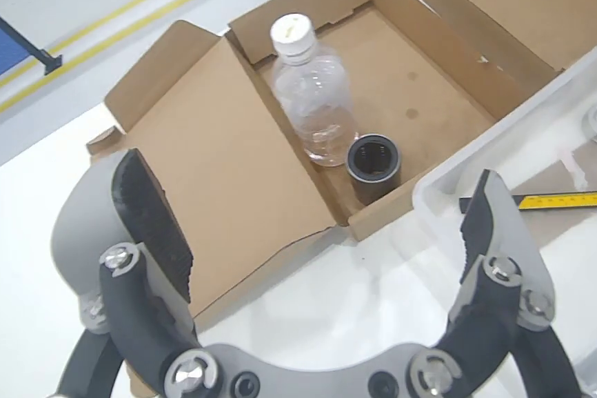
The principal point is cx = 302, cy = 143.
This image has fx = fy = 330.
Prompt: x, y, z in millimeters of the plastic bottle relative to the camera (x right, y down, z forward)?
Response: -3, -62, 269

